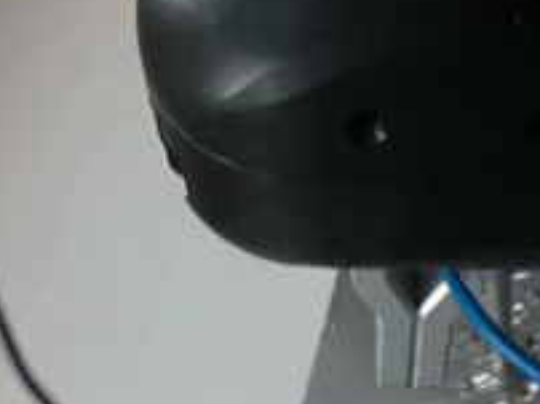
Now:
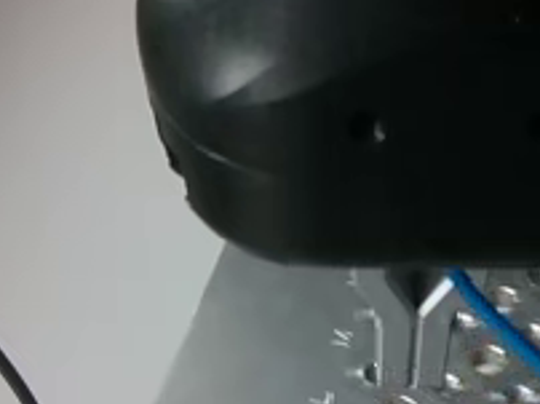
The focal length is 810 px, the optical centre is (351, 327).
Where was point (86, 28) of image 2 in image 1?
[142, 140]
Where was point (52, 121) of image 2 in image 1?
[127, 241]
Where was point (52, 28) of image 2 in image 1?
[109, 140]
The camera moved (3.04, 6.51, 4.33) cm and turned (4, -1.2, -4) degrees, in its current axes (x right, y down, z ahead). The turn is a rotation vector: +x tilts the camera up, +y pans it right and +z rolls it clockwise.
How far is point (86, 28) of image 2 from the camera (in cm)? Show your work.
Match in image 1: (142, 140)
Lens distortion: small
Corrected for the turn = (142, 140) rotated by (-4, 1.2, 4) degrees = (174, 186)
Shift in y = 186 − 28 = 158 px
Pixels from centre = 186 − 327 = -141 px
Depth = (focal length × move down − pixels from centre × move ahead) ÷ shift = (810 × 6.51 − (-141) × 4.33) ÷ 158 = (5273.1 − (-610.53)) ÷ 158 = 5883.63 ÷ 158 = 37.2 cm
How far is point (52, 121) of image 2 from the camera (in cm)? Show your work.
Match in image 1: (127, 241)
Lens distortion: small
Corrected for the turn = (127, 241) rotated by (-4, 1.2, 4) degrees = (151, 283)
Shift in y = 283 − 121 = 162 px
Pixels from centre = 283 − 327 = -44 px
Depth = (focal length × move down − pixels from centre × move ahead) ÷ shift = (810 × 6.51 − (-44) × 4.33) ÷ 162 = (5273.1 − (-190.52)) ÷ 162 = 5463.62 ÷ 162 = 33.7 cm
